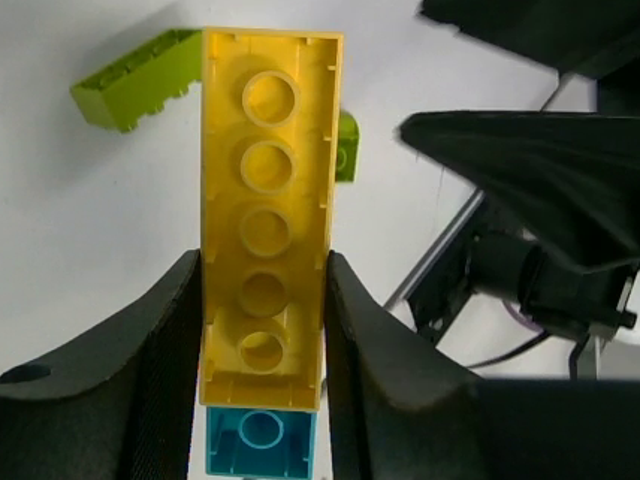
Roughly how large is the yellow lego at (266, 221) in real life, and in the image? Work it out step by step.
Actual size ≈ 8.7 cm
Edges: (261, 408), (273, 32)
Size in the image = sqrt((273 - 261)^2 + (408 - 32)^2) = 376 px
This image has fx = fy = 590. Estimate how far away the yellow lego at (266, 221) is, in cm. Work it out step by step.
Depth = focal length * actual size / size in the image = 590 * 8.7 / 376 = 13.7 cm
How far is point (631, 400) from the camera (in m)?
0.033
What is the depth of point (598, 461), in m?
0.031
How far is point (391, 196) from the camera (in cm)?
46.1
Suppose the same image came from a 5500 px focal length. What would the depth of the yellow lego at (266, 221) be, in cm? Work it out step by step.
Depth = focal length * actual size / size in the image = 5500 * 8.7 / 376 = 127.3 cm
